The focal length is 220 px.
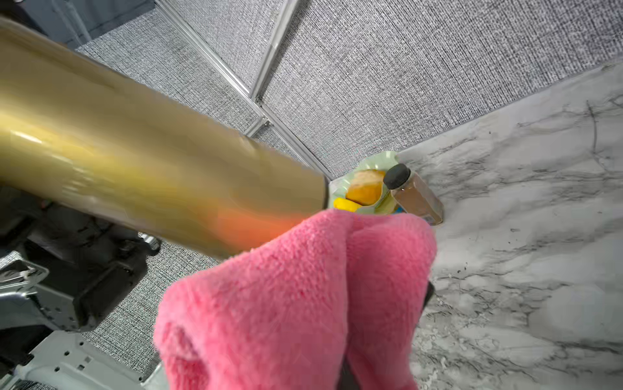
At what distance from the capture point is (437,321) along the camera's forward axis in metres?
0.274

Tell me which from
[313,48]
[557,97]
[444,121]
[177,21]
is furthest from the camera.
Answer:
[177,21]

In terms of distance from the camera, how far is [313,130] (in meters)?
0.854

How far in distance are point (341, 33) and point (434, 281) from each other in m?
0.541

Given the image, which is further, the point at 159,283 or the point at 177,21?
the point at 177,21

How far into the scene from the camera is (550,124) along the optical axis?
32.2cm

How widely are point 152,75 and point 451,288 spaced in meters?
0.991

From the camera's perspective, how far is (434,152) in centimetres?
51.1

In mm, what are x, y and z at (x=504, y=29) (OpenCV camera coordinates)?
(345, -254, 371)

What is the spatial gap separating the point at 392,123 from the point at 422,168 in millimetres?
177

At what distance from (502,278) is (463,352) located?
3.51 inches

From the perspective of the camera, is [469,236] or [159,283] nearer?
[469,236]

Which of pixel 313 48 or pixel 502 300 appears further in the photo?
pixel 313 48

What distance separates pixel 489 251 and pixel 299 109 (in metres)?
0.690

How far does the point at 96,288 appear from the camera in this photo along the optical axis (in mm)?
197

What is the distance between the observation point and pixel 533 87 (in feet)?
1.296

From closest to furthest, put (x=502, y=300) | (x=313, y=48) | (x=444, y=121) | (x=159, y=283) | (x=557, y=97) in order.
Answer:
(x=502, y=300)
(x=557, y=97)
(x=444, y=121)
(x=313, y=48)
(x=159, y=283)

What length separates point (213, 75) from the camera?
0.850 meters

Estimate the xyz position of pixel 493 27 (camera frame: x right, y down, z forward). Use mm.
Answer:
(332, -262, 378)

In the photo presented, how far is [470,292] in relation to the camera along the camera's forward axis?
0.264 metres

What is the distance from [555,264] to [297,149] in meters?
0.812

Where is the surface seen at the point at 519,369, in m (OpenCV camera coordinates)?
(0.193, 0.149, 0.194)

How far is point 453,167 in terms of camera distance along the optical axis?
43.0 cm
